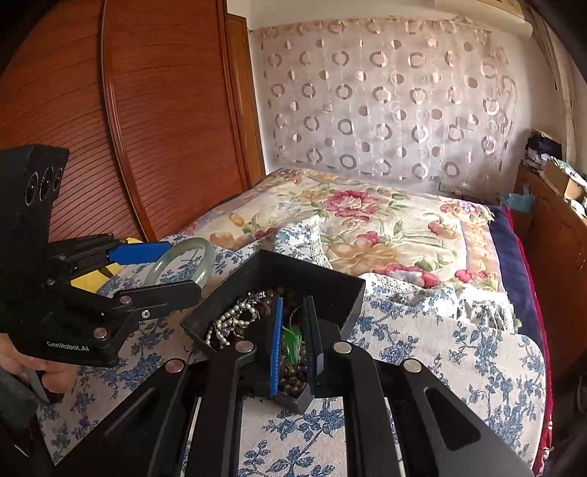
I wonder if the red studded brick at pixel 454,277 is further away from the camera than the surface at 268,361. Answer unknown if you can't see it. unknown
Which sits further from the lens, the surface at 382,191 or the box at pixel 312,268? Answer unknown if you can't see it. surface at 382,191
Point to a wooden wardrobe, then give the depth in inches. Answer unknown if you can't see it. 147,128, 28 inches
